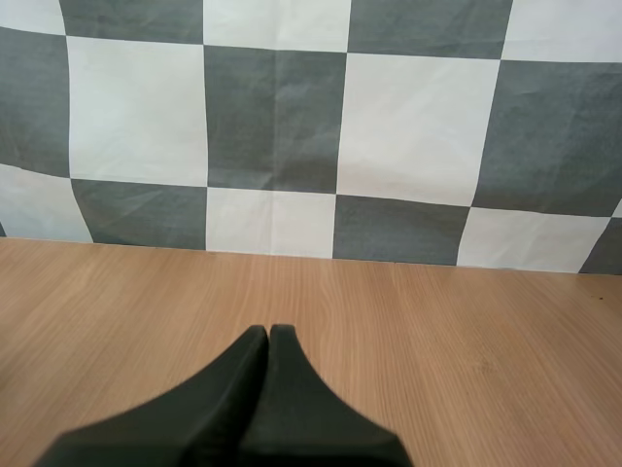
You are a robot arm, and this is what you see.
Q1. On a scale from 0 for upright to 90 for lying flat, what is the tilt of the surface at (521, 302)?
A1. Approx. 90 deg

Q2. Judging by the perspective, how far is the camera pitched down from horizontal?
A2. Approx. 27 deg

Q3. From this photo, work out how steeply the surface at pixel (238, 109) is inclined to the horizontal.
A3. Approx. 83 deg

